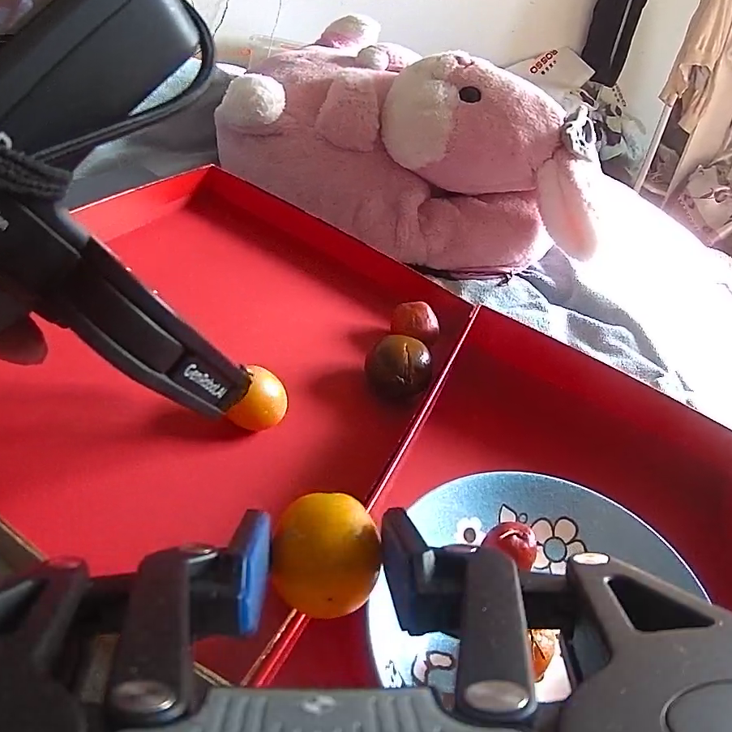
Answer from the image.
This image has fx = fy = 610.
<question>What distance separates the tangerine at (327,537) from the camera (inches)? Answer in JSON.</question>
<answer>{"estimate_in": 5.2}</answer>
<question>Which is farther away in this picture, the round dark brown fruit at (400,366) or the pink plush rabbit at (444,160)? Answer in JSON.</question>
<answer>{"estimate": "pink plush rabbit"}</answer>
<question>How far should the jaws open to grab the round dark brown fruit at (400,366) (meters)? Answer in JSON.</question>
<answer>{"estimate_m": 0.039}</answer>
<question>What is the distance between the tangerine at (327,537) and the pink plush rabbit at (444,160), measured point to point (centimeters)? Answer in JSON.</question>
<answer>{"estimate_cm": 44.9}</answer>
